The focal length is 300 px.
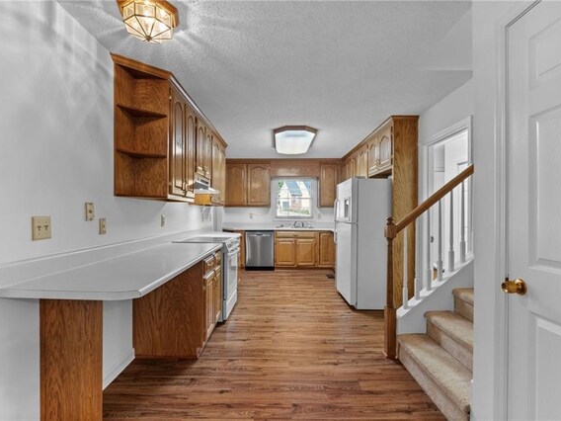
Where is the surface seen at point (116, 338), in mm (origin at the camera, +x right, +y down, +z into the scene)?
(-1217, 946, 2228)

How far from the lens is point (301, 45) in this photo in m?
2.06

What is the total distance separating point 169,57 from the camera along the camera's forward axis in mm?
2209

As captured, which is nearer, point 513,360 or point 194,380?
point 513,360

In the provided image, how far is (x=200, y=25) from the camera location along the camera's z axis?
183 centimetres

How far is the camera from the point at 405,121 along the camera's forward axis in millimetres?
3678

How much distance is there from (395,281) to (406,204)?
97 cm

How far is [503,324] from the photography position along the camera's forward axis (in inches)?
52.0

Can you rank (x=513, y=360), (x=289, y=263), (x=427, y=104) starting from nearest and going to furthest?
(x=513, y=360), (x=427, y=104), (x=289, y=263)

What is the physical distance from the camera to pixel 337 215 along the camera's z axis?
460 cm

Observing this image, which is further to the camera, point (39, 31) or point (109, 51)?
point (109, 51)

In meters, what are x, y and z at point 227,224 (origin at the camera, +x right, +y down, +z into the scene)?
(-1.20, 0.32, 6.85)

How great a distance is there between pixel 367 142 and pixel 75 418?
4.45 meters

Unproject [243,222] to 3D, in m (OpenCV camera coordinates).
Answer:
(-0.85, 0.28, 6.91)

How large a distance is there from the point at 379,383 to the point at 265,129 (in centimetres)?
321

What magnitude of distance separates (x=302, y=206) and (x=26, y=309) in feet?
18.9

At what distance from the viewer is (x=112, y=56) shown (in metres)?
2.20

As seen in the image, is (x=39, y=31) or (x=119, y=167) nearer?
(x=39, y=31)

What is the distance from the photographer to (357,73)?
8.09 ft

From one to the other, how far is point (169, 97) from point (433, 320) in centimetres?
280

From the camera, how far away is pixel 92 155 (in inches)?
78.5

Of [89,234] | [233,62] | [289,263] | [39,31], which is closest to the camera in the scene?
[39,31]

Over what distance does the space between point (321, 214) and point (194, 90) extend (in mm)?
4551
